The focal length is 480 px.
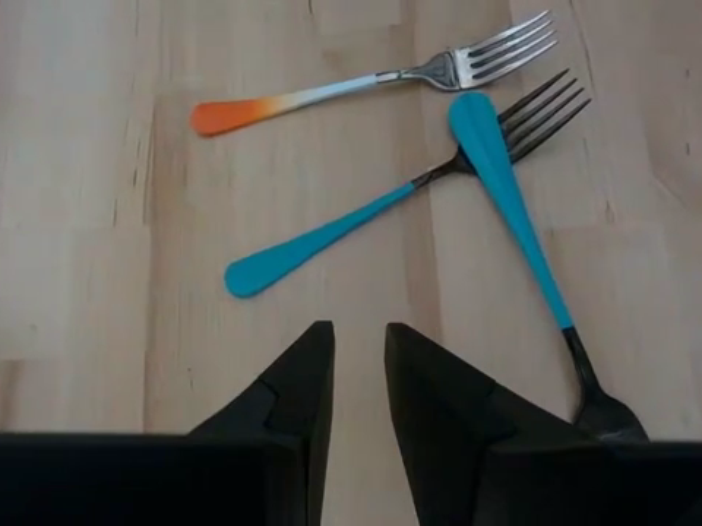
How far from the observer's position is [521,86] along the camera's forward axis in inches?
8.84

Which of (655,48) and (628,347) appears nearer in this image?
(628,347)

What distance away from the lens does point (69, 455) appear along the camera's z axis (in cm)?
3.3

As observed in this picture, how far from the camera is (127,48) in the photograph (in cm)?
26.1

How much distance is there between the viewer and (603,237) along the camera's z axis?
8.09 inches

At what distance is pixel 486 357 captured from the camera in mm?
201

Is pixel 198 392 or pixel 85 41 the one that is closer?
pixel 198 392

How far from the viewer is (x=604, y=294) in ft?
0.659

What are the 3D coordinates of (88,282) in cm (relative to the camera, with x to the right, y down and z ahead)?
(-13.4, 1.0, 23.3)

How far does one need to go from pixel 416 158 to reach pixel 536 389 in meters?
0.113

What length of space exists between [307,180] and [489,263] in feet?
0.303

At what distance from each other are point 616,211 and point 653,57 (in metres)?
0.074

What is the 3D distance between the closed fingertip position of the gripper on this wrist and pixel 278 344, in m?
0.112

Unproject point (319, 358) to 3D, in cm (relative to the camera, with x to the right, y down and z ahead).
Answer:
(-0.6, 1.7, 8.4)

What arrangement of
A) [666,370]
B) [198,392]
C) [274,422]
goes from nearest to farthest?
1. [274,422]
2. [666,370]
3. [198,392]

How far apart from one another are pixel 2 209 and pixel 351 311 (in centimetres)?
20.3

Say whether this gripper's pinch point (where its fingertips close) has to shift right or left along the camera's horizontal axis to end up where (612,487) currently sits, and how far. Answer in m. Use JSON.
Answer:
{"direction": "right", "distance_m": 0.017}

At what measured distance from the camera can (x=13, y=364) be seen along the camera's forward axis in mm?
229

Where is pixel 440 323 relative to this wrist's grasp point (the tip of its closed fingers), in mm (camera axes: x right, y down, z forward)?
(35, 6, 97)

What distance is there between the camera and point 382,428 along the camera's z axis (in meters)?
0.200

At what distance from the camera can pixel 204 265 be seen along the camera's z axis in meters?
0.227

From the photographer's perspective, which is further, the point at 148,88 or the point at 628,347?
the point at 148,88

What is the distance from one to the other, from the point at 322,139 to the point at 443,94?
62 millimetres

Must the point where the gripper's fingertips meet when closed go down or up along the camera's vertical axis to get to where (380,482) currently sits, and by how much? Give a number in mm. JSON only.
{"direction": "down", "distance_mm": 71}

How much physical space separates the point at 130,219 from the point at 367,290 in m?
0.128

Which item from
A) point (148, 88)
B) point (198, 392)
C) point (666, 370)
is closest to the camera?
point (666, 370)

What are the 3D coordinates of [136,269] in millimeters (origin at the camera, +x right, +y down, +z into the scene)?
(-107, 3, 231)
